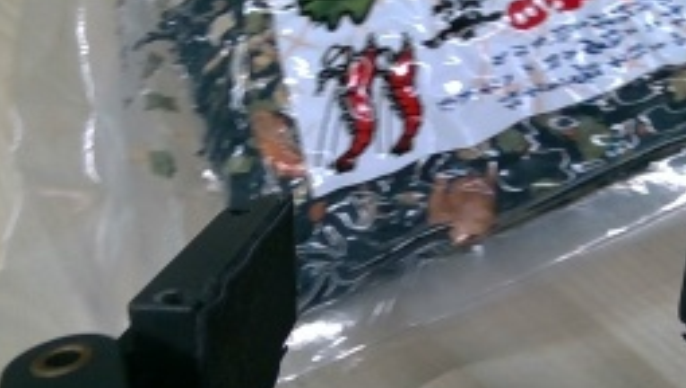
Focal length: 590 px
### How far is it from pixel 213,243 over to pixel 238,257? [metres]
Best guess: 0.006 m.

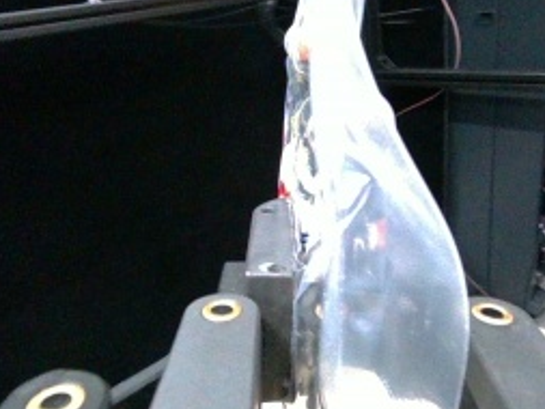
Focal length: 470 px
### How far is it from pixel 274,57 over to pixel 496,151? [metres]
Best guess: 0.623 m.

